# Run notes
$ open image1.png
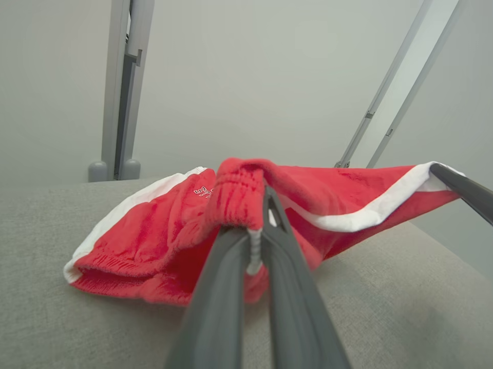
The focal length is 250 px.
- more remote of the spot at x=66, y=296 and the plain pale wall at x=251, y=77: The plain pale wall at x=251, y=77.
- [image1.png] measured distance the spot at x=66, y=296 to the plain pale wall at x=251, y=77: 657 millimeters.
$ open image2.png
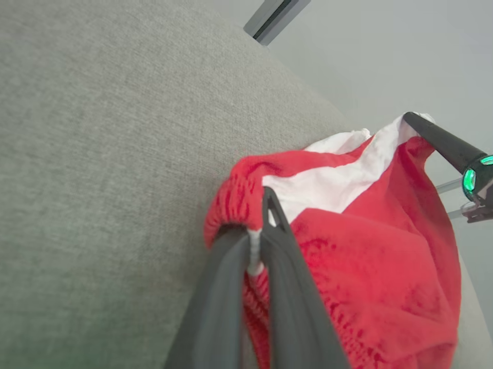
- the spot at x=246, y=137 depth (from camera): 168 millimeters.
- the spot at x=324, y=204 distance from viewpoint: 181 millimeters.
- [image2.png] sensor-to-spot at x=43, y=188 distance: 89 millimeters.
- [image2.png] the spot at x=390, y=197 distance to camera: 244 millimeters.
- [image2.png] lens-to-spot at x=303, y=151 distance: 191 millimeters.
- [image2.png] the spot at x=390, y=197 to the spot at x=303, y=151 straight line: 120 millimeters.
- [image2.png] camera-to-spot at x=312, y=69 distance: 612 millimeters.
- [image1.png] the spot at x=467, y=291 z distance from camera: 368 millimeters.
